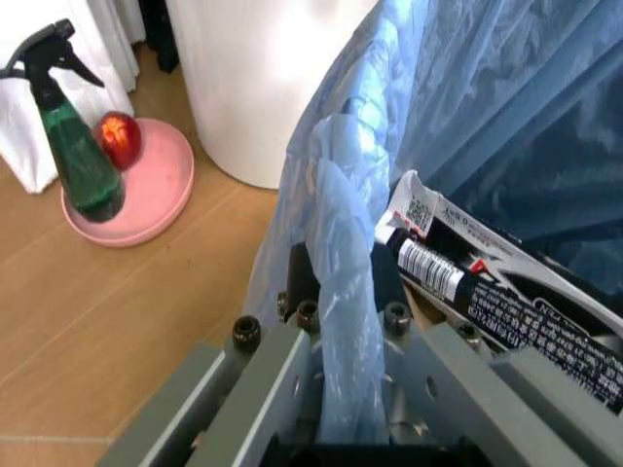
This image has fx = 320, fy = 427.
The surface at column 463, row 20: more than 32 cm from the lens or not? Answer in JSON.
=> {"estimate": false}
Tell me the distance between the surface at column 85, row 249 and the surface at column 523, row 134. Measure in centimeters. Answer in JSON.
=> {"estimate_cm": 58.5}
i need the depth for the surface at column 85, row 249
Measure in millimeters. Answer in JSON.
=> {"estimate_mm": 503}
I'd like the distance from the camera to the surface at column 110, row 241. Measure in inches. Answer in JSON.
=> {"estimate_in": 19.3}
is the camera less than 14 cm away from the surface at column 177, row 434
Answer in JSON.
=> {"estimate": true}
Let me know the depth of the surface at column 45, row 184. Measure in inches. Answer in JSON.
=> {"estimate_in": 20.9}
